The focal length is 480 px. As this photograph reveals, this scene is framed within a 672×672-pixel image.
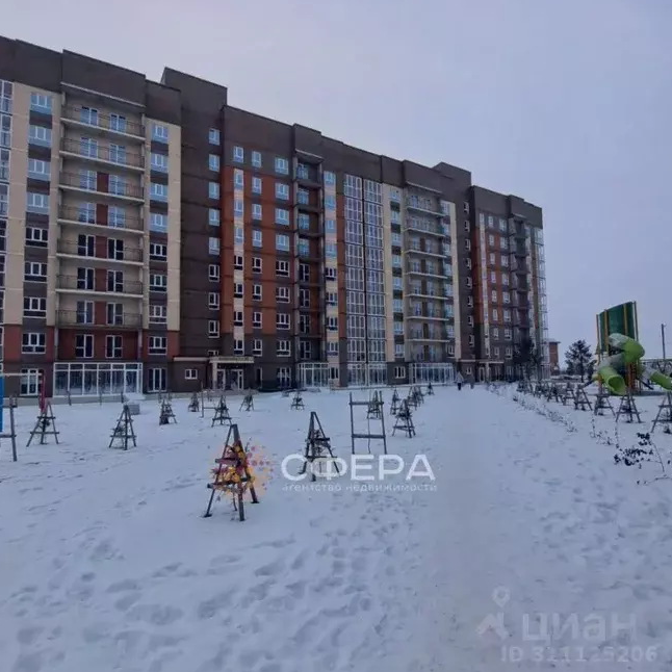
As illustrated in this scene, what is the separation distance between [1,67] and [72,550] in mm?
48179

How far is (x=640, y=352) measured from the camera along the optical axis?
30592 millimetres

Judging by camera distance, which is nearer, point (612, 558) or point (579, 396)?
point (612, 558)

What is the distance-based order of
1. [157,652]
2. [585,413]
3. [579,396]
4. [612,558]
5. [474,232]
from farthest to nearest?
[474,232]
[579,396]
[585,413]
[612,558]
[157,652]

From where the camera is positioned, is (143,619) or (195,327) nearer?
(143,619)

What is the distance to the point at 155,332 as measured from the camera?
1749 inches

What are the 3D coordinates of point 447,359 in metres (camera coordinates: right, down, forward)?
(15.77, 3.29, 67.83)

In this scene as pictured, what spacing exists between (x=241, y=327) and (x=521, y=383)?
92.0 feet

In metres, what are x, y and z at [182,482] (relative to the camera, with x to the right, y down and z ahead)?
(-3.26, 3.11, 10.16)

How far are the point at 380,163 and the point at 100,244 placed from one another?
38.2m

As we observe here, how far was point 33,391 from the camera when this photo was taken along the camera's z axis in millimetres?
38306

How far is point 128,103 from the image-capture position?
44.2 metres

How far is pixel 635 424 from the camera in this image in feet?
58.6

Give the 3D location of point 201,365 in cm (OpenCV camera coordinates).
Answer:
(-1313, 289, 4661)

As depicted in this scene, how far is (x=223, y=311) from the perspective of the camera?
1929 inches

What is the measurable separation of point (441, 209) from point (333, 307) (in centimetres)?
2592

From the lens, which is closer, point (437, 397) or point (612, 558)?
point (612, 558)

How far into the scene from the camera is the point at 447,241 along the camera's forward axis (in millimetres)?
71060

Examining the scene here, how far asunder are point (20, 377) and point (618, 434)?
40665 mm

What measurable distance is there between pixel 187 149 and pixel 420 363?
3838 cm

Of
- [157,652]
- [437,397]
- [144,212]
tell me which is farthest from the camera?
[144,212]

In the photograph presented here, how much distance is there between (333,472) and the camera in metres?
10.6

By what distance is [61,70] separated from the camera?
137ft
